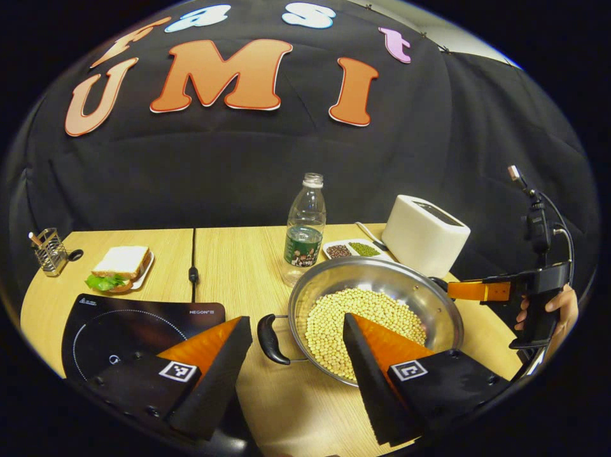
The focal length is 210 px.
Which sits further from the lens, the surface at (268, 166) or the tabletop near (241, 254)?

The surface at (268, 166).

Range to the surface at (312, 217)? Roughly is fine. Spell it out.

Thirty-three centimetres.

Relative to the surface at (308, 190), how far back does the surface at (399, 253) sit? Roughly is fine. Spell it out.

Eighteen centimetres.

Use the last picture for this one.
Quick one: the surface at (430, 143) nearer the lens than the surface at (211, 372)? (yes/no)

No.

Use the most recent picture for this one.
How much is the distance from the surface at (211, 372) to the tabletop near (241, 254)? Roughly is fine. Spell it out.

Forty-one centimetres.

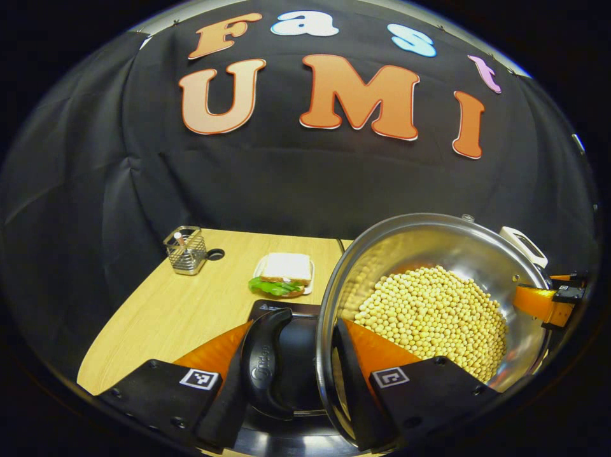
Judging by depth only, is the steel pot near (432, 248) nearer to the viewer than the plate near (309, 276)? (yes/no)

Yes.

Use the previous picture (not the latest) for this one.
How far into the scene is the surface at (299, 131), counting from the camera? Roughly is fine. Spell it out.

Fifty-two centimetres.

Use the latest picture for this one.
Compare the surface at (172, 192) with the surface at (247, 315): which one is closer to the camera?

The surface at (247, 315).

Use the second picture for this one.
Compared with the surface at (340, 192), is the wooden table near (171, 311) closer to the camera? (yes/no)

Yes.

